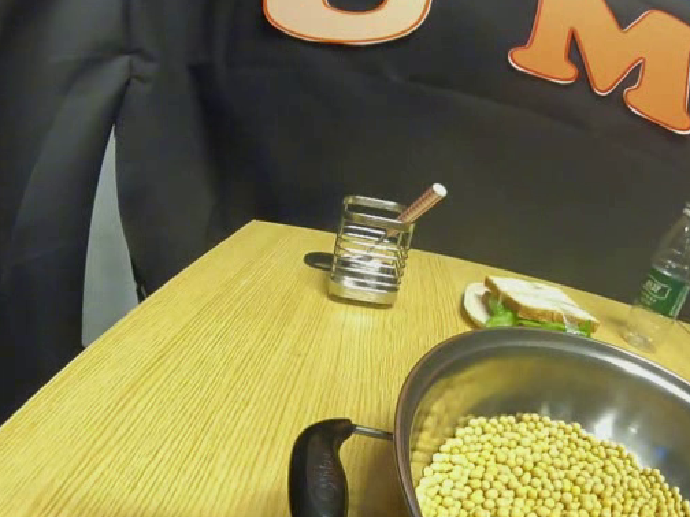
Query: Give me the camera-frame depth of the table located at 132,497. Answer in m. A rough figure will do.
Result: 0.16m
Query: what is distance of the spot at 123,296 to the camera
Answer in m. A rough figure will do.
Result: 0.83m
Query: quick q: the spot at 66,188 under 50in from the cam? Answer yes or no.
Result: yes
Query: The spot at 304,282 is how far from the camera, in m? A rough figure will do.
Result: 0.48m
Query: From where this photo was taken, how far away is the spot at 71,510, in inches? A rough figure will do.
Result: 6in
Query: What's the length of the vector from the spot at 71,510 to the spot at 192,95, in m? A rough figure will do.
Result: 0.84m
